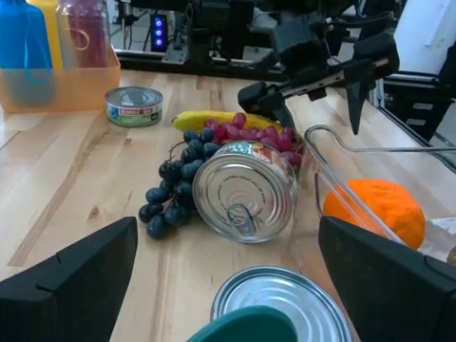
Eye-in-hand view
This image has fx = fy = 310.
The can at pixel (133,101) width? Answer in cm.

7.9 centimetres, roughly.

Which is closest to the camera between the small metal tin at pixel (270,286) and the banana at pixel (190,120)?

Closer: the small metal tin

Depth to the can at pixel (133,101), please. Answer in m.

It's 0.451 metres away.

